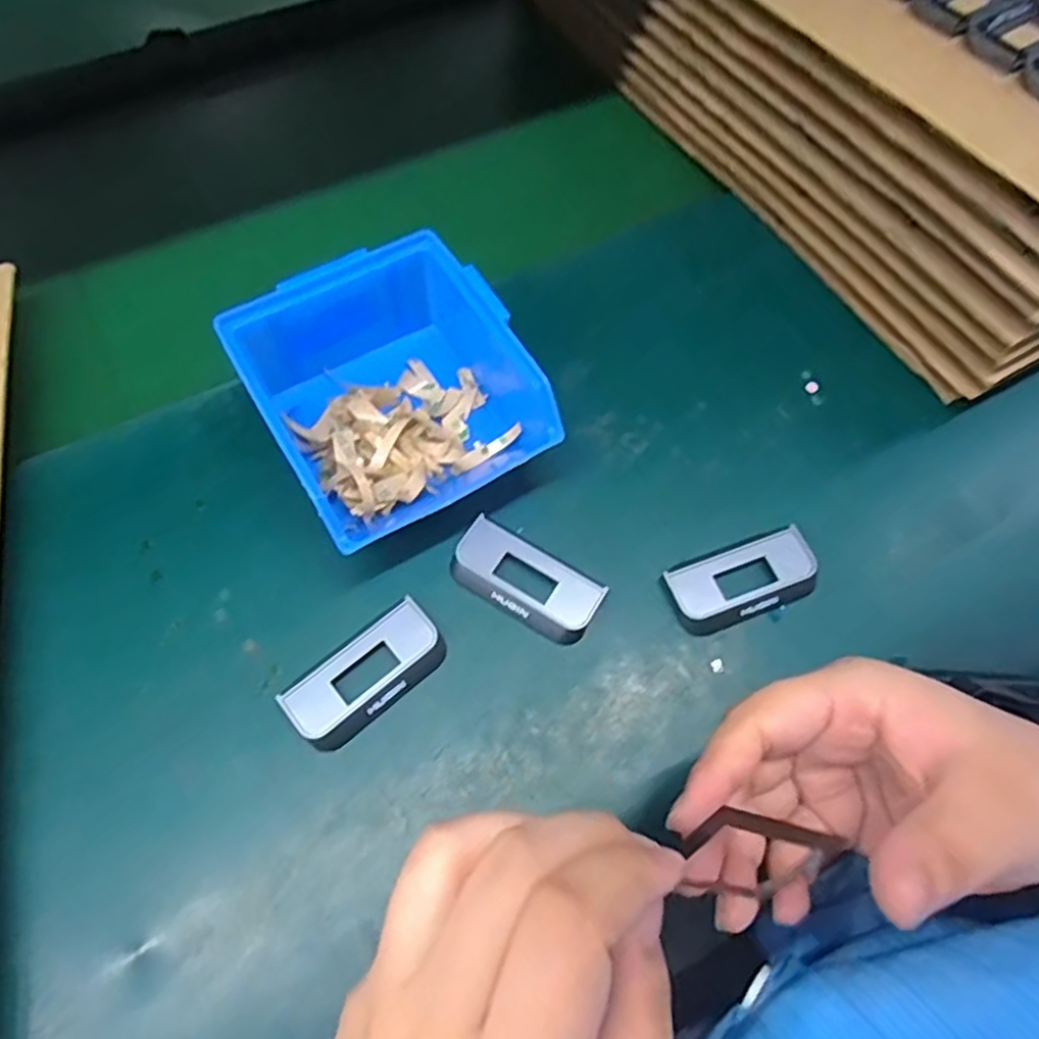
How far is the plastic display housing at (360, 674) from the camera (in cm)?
32.3
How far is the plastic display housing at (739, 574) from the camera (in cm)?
34.9
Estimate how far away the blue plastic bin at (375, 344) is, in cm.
35.8
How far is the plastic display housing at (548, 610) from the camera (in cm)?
34.5
